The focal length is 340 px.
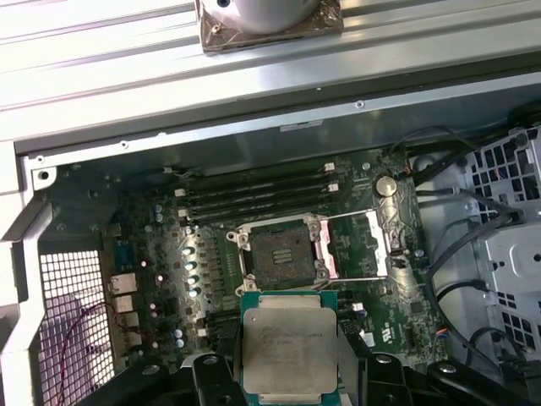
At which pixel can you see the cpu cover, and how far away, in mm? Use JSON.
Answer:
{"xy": [359, 245], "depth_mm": 333}

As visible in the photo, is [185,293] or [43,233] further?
[185,293]

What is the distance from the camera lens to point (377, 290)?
329mm

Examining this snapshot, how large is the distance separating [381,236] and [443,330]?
0.101 meters

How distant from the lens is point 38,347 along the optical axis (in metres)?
0.198

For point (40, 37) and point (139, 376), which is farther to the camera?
point (40, 37)

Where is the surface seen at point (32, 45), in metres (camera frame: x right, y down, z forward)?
(-0.248, -0.170, 0.349)

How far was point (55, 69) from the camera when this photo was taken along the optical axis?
0.349 m

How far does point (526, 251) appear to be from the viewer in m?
0.249

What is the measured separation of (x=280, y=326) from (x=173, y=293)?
20.7 cm

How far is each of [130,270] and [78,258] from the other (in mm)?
61

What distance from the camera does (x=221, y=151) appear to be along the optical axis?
273 mm

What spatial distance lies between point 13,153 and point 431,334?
0.370 metres

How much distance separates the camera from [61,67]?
1.150 ft

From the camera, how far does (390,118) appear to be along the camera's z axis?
9.15 inches

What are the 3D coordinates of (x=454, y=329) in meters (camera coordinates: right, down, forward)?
(0.175, 0.116, 0.314)

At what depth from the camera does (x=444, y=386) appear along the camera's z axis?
0.327 ft
